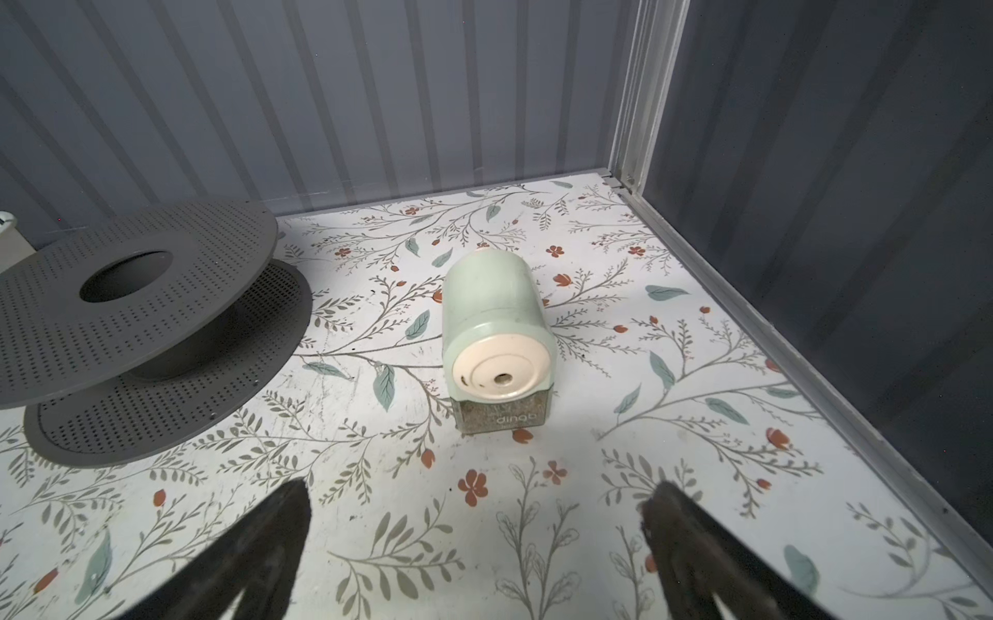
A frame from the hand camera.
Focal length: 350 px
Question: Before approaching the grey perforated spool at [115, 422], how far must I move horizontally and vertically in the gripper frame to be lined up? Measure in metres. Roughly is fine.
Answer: left: 0.25 and down: 0.09

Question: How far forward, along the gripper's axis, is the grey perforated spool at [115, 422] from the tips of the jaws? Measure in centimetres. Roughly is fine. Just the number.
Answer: 12

